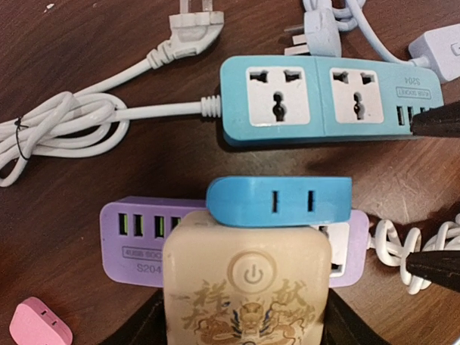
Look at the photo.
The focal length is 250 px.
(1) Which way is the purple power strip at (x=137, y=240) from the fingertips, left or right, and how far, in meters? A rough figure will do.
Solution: left: 0.06 m
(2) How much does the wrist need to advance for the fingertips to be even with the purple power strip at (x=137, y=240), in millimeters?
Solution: approx. 39 mm
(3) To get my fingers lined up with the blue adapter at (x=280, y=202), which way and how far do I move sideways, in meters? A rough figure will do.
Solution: right: 0.01 m
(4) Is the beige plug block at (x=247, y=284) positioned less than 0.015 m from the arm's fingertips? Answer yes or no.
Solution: no
